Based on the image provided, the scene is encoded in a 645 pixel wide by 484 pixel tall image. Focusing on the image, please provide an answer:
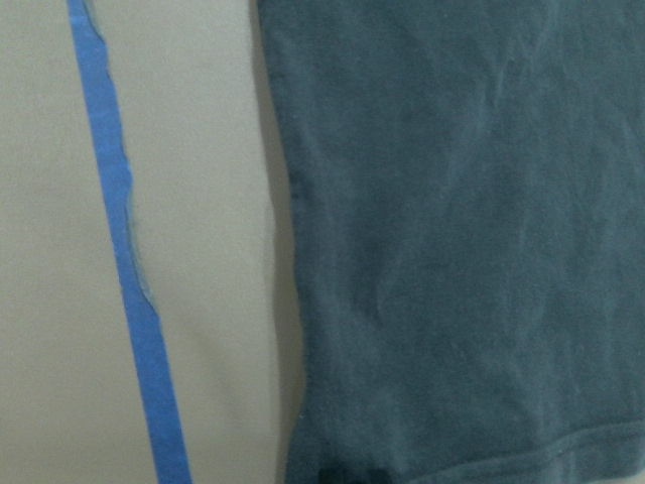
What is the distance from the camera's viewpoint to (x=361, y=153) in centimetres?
17.6

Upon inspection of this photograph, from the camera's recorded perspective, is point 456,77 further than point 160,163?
Yes

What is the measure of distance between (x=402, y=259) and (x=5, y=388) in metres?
0.136

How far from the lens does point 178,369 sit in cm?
15.4

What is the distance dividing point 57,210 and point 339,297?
0.097 m

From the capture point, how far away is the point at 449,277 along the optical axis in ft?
0.589

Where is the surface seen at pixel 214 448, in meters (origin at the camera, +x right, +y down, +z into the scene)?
(-0.036, 0.067, 0.154)

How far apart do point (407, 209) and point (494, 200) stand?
3.9cm

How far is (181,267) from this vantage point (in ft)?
0.519

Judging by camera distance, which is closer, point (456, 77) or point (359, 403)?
point (359, 403)

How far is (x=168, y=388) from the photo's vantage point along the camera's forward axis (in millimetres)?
153

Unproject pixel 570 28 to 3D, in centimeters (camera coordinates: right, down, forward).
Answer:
(11.3, -9.8, 21.2)

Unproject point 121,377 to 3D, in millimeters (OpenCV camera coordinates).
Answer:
(-64, 42, 149)

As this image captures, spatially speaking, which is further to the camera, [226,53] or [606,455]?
[606,455]

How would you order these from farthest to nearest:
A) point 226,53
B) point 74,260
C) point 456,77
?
point 456,77, point 226,53, point 74,260

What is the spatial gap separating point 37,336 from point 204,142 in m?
0.082

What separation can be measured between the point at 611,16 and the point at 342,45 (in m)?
0.138

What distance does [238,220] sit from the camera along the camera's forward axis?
165 mm

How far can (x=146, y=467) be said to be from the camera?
148mm

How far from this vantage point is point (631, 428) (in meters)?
0.196

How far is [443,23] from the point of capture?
0.630 feet

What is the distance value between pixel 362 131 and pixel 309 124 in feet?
0.067

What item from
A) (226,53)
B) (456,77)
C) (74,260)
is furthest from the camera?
(456,77)
